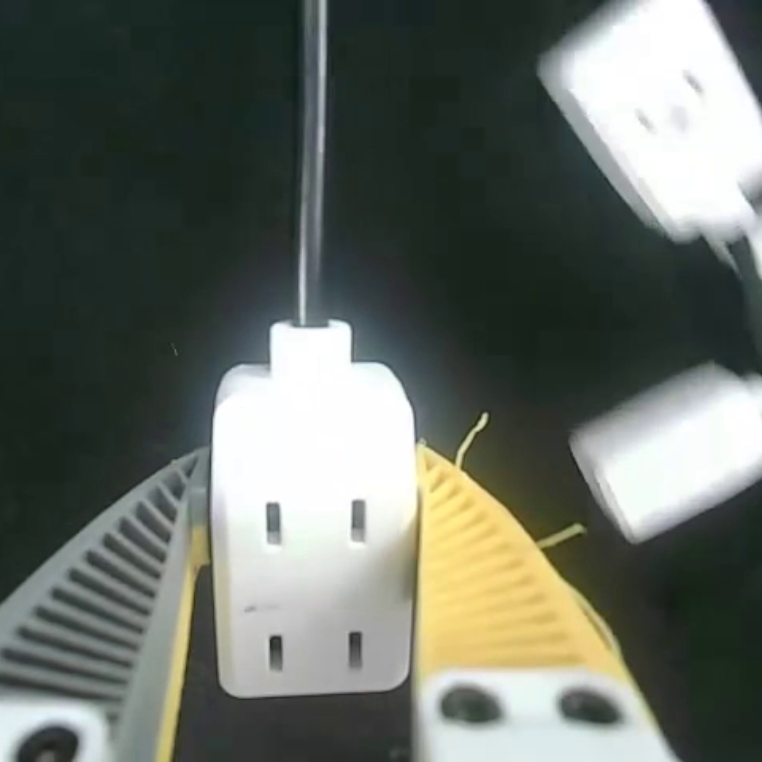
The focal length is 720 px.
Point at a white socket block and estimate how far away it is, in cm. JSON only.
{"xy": [313, 475], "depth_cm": 11.3}
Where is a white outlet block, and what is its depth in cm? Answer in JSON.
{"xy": [648, 86], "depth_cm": 16.9}
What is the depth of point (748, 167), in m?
0.181
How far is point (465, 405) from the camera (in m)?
0.205
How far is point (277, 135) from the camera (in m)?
0.177
